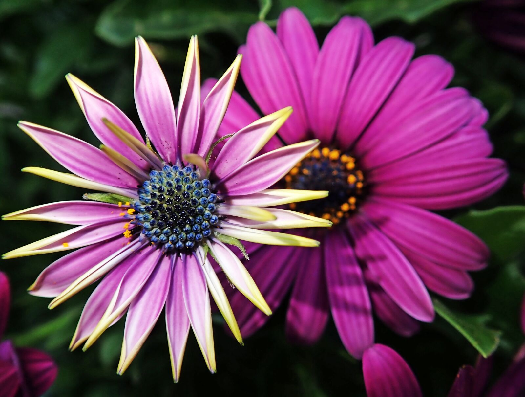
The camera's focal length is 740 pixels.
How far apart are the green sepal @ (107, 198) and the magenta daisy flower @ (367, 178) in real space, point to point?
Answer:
54 millimeters
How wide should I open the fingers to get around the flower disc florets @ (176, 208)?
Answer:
15 millimeters
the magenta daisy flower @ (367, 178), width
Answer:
62 millimeters
